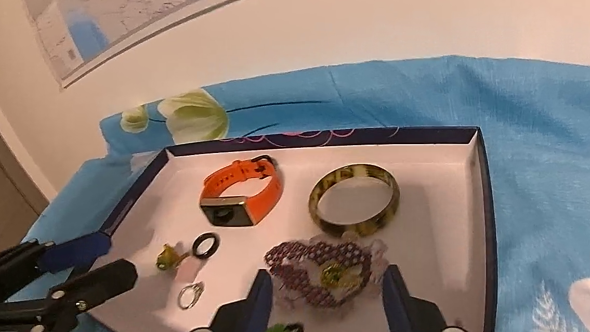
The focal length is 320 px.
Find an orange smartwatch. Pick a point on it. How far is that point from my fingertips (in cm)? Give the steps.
Where the fingertips would meet: pixel (328, 286), depth ≈ 12.9 cm
Orange smartwatch: pixel (233, 210), depth ≈ 22.0 cm
Forward = object depth - fingertip depth = 22.0 - 12.9 = 9.1 cm
Right of the fingertips ≈ -6.7 cm
Down from the fingertips ≈ -2.8 cm
Distance = sqrt(forward^2 + right^2 + down^2) = sqrt(9.1^2 + (-6.7)^2 + (-2.8)^2) = 11.6 cm
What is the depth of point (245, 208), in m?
0.215
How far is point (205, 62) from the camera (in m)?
0.342
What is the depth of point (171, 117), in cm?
39.5
